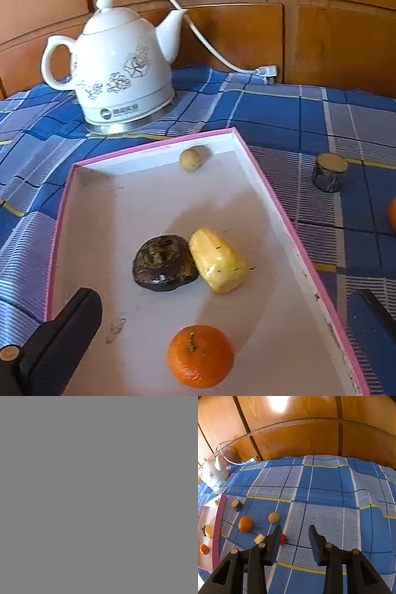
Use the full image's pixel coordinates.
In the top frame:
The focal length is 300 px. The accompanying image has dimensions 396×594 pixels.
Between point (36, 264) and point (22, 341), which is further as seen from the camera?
point (36, 264)

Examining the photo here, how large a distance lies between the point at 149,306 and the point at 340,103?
0.40 metres

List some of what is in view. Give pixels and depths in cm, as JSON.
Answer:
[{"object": "yellow chunk", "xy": [219, 260], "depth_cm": 19.3}, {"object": "pink-rimmed white tray", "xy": [270, 198], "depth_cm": 23.5}, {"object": "small tan ball", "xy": [191, 159], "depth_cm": 30.1}, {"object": "dark brown fruit", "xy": [160, 263], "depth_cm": 20.1}, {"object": "white ceramic kettle", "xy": [121, 80], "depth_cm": 35.7}]

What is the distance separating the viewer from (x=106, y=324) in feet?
0.65

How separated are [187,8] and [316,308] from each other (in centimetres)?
50.4

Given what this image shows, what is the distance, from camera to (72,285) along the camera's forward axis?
0.730 ft

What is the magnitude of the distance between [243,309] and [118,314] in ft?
0.30

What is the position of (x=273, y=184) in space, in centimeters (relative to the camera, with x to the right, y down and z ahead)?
(7.6, -1.4, 29.2)

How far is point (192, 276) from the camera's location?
0.674 feet

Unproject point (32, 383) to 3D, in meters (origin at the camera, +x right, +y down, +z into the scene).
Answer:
(-0.045, 0.048, 0.057)

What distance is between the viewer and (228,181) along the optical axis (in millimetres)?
294

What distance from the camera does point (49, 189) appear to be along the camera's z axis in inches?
12.40

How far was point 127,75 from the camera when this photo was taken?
356mm

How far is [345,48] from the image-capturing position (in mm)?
420

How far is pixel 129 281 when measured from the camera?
22.4cm

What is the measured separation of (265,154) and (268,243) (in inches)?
5.12

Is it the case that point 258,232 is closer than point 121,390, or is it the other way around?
point 121,390

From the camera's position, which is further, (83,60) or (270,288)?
(83,60)
